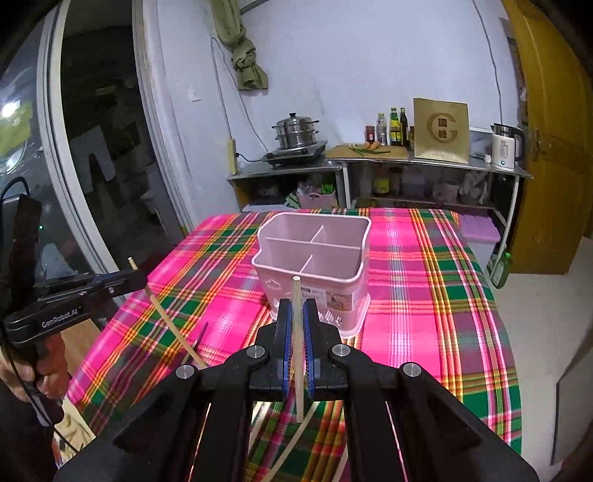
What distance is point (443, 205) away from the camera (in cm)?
124.4

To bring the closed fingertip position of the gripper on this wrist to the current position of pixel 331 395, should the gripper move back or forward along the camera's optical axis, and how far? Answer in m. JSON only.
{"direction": "back", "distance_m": 0.065}

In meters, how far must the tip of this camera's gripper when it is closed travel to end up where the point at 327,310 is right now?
0.171

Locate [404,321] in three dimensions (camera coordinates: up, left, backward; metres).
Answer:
(-0.107, -0.161, -0.298)

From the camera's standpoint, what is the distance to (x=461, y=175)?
1129 millimetres

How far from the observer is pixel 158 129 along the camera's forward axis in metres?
0.983

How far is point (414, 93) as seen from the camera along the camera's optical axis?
1.065 metres

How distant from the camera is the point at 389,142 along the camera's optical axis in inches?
51.30

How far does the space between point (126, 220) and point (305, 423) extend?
3.099 m

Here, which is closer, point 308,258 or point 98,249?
point 308,258

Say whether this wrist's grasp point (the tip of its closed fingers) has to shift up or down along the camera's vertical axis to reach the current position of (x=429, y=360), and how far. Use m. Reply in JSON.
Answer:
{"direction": "down", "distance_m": 0.110}

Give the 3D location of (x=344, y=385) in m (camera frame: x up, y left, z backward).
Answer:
(-0.045, -0.016, -0.064)

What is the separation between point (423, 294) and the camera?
329 millimetres

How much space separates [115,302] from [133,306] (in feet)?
2.305

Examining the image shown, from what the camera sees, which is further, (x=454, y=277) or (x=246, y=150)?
(x=246, y=150)

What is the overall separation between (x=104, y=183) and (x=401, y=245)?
3012 millimetres

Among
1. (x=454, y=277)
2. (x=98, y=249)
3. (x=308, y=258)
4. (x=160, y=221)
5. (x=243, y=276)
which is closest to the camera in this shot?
(x=308, y=258)

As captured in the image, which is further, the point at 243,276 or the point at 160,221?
the point at 160,221

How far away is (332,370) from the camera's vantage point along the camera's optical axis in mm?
70

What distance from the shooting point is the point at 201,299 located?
423 millimetres

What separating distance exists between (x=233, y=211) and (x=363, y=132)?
1.044 meters

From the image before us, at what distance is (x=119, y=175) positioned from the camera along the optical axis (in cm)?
211.9

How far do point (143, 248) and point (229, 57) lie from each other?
7.306ft

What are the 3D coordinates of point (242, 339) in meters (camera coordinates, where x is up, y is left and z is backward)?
(-0.141, 0.082, -0.330)

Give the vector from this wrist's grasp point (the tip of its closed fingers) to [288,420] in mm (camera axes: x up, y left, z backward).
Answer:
(-166, 8, -84)

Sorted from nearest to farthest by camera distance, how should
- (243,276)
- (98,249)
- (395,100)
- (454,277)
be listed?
(454,277), (243,276), (98,249), (395,100)

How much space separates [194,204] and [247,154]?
56.6cm
